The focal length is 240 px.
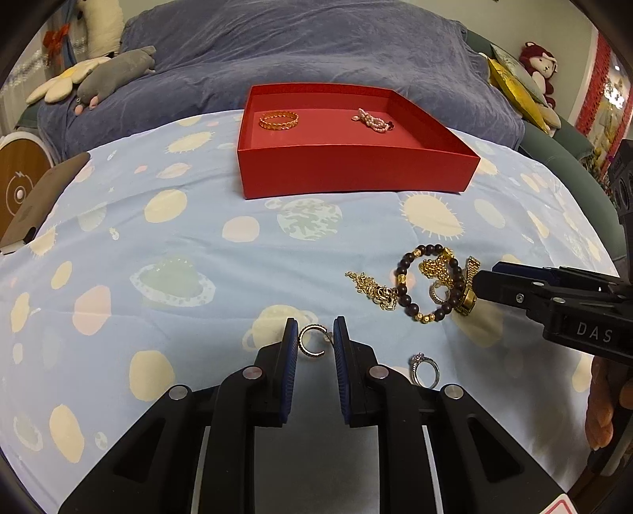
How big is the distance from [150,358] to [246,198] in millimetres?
150

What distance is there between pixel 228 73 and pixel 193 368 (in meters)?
0.868

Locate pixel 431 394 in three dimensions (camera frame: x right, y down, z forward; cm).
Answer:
(3.8, 4.3, 6.7)

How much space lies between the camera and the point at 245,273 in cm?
16.1

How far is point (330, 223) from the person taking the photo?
0.634 ft

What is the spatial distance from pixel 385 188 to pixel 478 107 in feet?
3.228

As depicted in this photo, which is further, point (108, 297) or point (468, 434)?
point (108, 297)

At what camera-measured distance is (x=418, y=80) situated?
70.0 cm

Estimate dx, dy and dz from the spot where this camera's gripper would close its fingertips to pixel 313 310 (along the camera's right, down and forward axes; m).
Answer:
(-0.003, -0.007, 0.020)

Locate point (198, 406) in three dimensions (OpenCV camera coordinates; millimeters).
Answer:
(-38, 45, 62)

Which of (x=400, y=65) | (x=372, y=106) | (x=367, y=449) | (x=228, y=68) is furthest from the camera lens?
(x=400, y=65)

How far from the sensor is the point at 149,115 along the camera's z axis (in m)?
0.571

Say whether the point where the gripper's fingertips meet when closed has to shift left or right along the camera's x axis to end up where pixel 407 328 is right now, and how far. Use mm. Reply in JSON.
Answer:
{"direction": "right", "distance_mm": 58}

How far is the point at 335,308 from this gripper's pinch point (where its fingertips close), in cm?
2.6

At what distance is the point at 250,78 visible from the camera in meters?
0.592

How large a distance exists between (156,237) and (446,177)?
28.2 cm

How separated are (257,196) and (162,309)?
122 mm

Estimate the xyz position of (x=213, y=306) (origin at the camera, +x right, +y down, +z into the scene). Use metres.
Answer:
(-0.066, 0.026, 0.144)

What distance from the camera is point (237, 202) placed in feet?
0.659

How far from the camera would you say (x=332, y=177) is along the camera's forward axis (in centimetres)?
20.2

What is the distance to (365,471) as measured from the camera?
9.4 cm

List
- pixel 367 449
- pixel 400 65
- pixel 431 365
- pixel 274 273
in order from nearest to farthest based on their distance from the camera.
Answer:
pixel 367 449
pixel 431 365
pixel 274 273
pixel 400 65

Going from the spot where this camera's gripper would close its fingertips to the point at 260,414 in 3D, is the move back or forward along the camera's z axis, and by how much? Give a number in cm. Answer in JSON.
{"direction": "back", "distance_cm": 6.9}

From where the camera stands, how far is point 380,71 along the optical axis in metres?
0.682

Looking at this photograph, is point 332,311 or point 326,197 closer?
point 332,311

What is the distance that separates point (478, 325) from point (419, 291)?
56 millimetres
